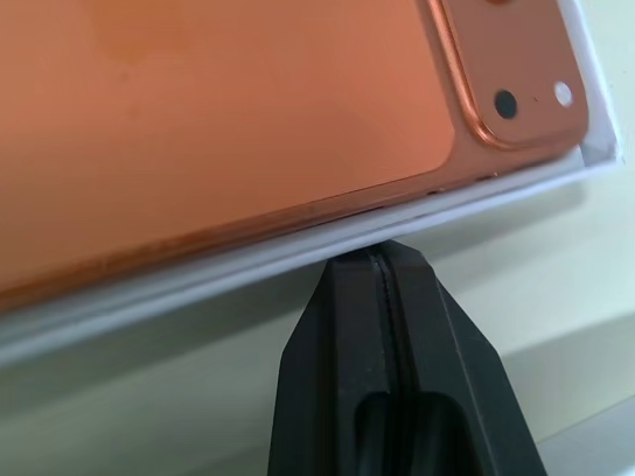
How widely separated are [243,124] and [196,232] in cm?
2.0

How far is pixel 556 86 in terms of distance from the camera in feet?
0.34

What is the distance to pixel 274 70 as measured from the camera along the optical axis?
79 millimetres

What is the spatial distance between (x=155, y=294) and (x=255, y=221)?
0.066ft

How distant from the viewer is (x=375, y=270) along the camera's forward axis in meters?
0.08

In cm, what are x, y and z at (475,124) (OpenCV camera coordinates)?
(3.2, -2.3, 9.3)

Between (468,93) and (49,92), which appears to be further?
(468,93)

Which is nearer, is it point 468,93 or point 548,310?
point 468,93

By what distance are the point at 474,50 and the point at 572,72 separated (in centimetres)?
3.1

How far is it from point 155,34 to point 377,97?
40 millimetres

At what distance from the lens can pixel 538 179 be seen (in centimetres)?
11.0

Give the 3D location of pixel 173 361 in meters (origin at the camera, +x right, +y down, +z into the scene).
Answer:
(-0.028, 0.024, 0.091)

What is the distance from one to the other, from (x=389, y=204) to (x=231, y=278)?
3.2cm

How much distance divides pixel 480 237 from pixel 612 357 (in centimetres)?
6.1

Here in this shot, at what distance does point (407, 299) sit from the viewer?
0.07 metres

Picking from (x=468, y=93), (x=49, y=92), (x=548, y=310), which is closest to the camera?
(x=49, y=92)

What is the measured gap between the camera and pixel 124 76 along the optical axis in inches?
2.78

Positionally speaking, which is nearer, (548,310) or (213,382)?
(213,382)

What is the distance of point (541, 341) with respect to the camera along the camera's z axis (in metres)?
0.13

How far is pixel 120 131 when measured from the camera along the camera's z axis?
0.229ft

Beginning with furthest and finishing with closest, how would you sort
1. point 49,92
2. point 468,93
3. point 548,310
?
point 548,310 > point 468,93 > point 49,92

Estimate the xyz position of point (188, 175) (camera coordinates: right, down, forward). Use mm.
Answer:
(-20, -10, 72)

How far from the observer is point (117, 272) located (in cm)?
6.9
